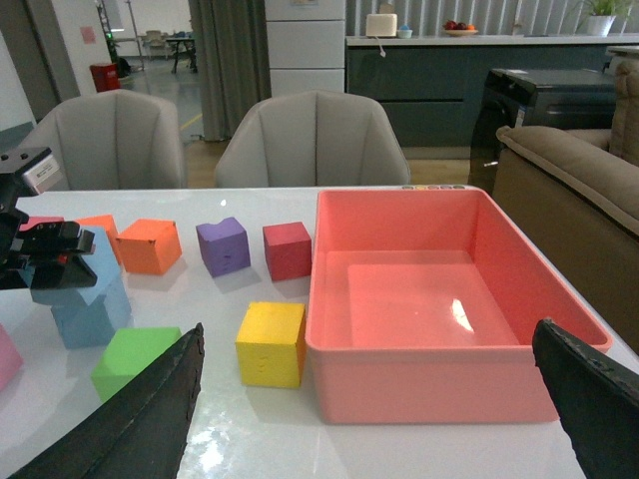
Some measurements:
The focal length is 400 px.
The gap from the gripper tips to the held block at pixel column 103, row 259 is around 40.5 cm.
